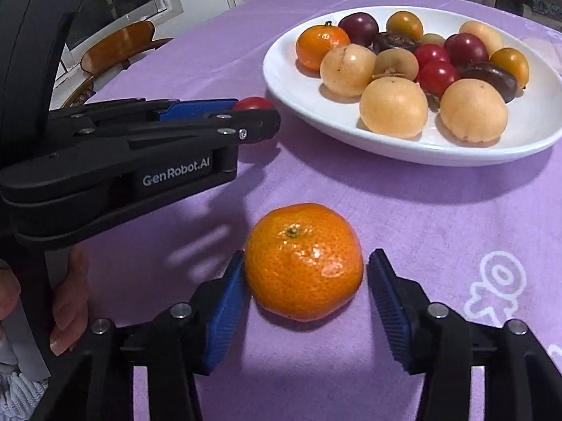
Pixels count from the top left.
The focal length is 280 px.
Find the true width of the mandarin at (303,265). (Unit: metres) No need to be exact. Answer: Best guess: 0.05 metres.
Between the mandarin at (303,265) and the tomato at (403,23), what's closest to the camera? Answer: It's the mandarin.
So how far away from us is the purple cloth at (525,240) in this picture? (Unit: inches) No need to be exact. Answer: Estimated at 5 inches.
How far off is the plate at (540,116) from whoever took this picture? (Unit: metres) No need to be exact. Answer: Roughly 0.15 metres from the viewpoint.
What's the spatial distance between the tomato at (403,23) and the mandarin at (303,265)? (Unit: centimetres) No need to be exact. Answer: Just about 25 centimetres.
